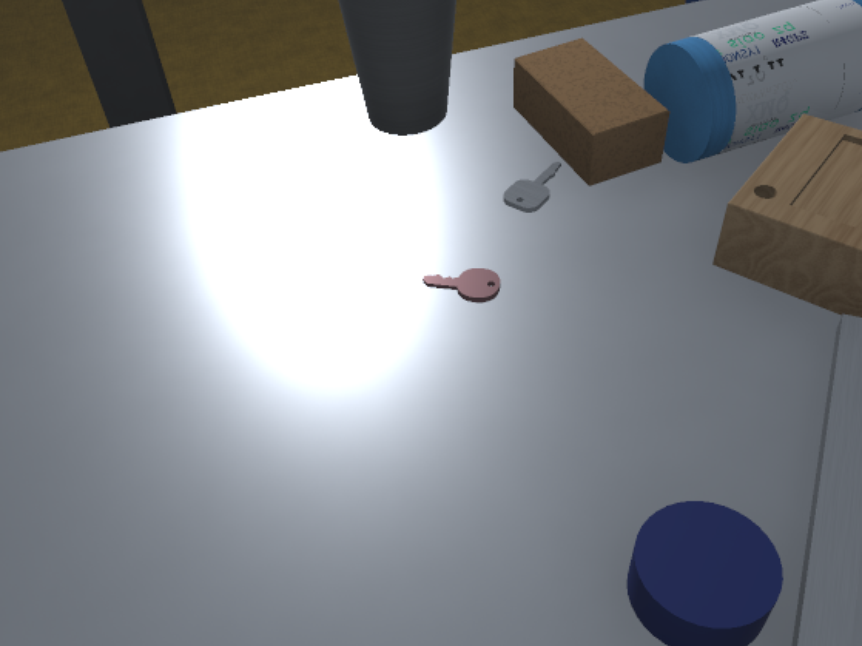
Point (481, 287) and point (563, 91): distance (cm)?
14.5
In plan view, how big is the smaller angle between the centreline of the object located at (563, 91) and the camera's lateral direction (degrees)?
66
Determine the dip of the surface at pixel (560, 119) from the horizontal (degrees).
90
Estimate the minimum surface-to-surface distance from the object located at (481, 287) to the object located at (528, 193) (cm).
5.6
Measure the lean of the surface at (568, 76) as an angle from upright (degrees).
90
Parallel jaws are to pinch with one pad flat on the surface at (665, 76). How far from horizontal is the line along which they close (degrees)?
0
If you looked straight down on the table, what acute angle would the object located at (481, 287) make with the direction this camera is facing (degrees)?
75
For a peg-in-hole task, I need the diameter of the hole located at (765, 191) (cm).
1.1
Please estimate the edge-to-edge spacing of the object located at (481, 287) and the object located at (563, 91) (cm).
9.3
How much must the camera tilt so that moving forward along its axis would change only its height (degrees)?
44
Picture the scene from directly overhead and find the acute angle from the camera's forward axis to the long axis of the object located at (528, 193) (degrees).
40
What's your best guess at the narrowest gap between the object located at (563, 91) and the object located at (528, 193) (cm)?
0.4
